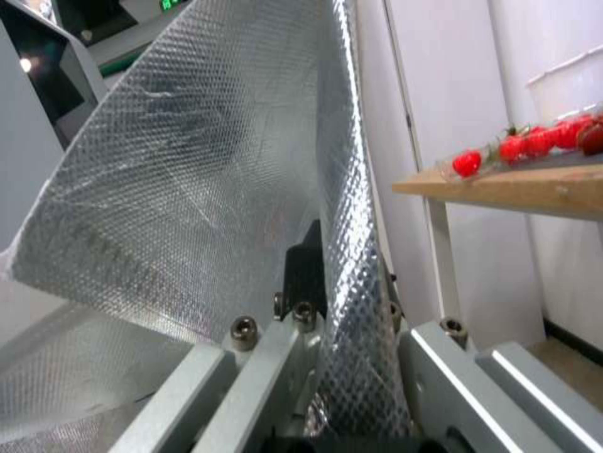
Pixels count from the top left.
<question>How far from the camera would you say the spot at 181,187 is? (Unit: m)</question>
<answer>0.143 meters.</answer>
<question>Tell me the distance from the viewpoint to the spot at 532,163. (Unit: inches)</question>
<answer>14.6 inches.</answer>
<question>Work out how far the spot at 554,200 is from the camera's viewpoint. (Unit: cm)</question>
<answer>28.2 centimeters.</answer>
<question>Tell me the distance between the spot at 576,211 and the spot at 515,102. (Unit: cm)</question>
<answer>121.3 centimeters.</answer>
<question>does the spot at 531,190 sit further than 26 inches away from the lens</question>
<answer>Nope.</answer>
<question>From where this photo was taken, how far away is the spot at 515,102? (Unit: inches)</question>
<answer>48.4 inches.</answer>
